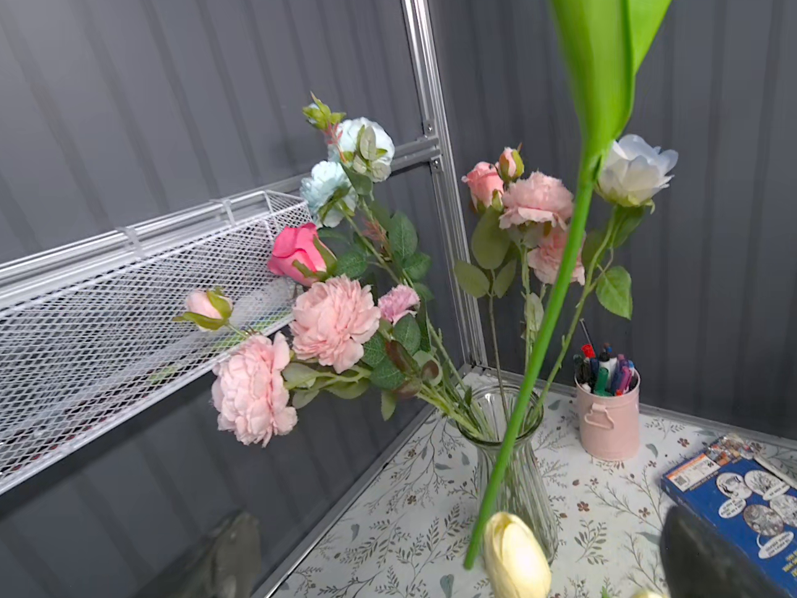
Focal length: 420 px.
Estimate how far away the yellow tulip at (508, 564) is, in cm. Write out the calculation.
Real size ≈ 3.0 cm
Endpoints: (487, 572), (542, 552)
Size in pixels = sqrt((542 - 487)^2 + (572 - 552)^2) = 59 px
Depth = focal length * real size / size in pixels = 420 * 3.0 / 59 = 21.4 cm
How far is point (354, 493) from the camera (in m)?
0.67
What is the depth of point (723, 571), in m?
0.07
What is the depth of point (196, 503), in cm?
50.1
